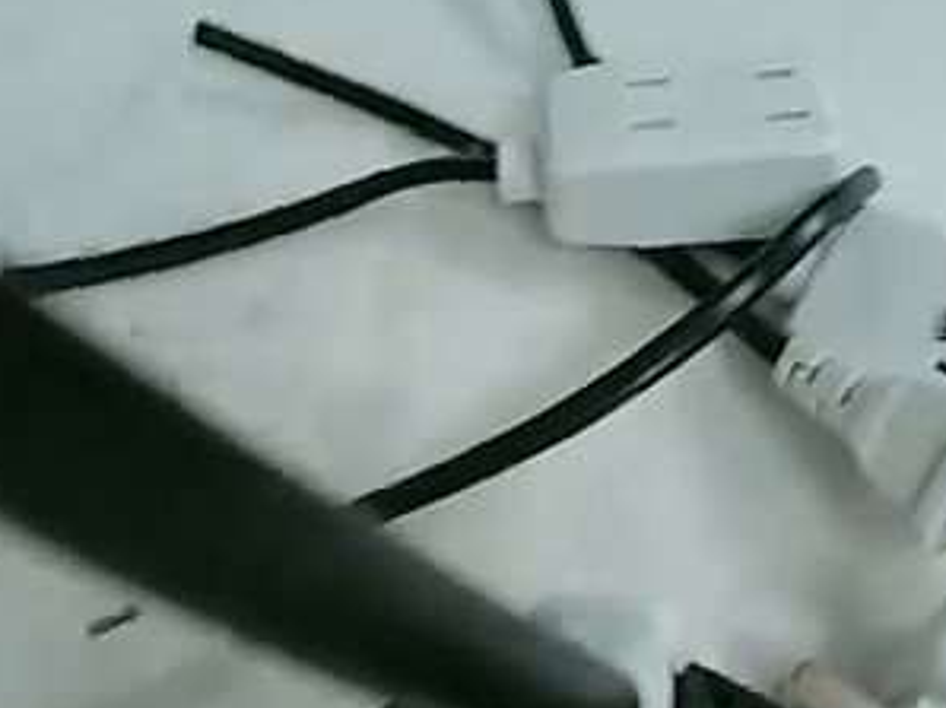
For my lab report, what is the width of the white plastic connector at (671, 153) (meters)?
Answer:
0.029
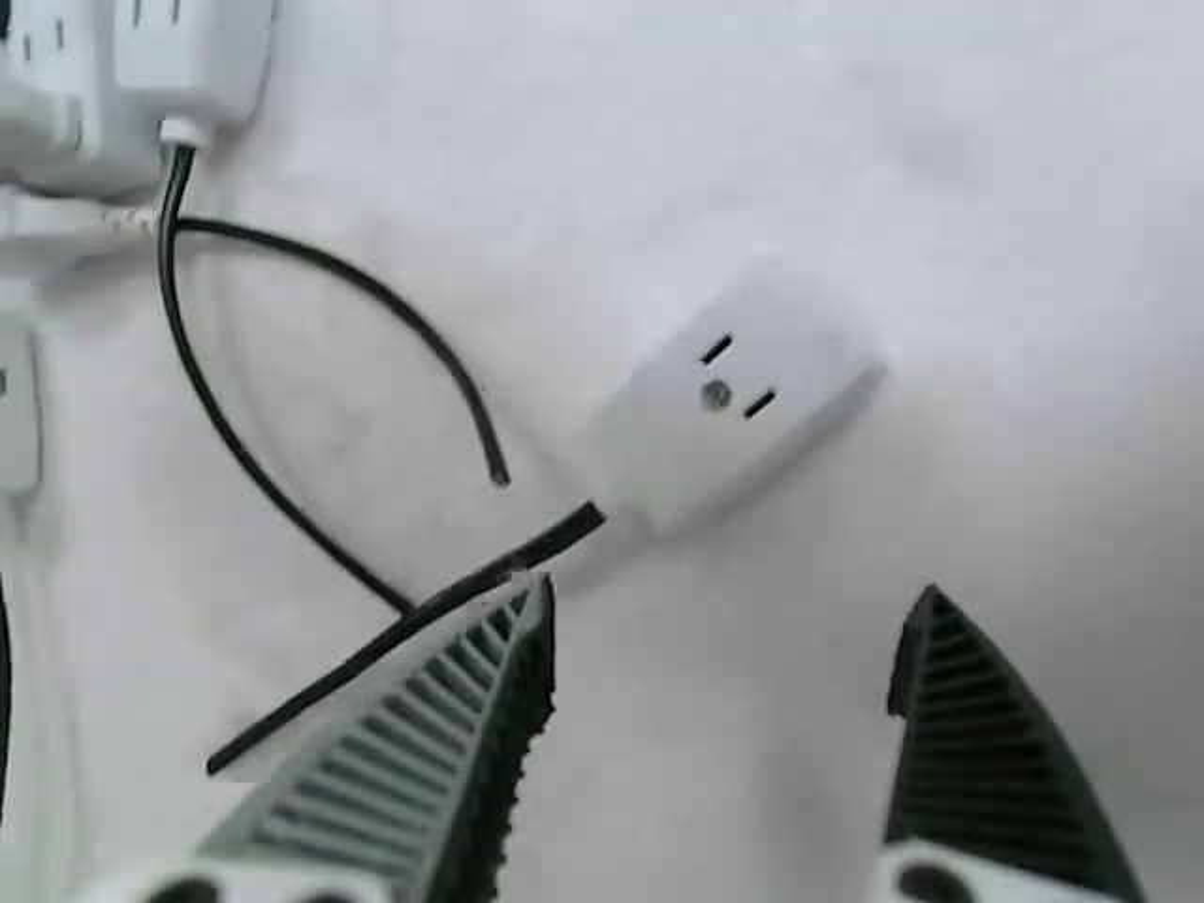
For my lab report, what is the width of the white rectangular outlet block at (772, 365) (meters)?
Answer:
0.030
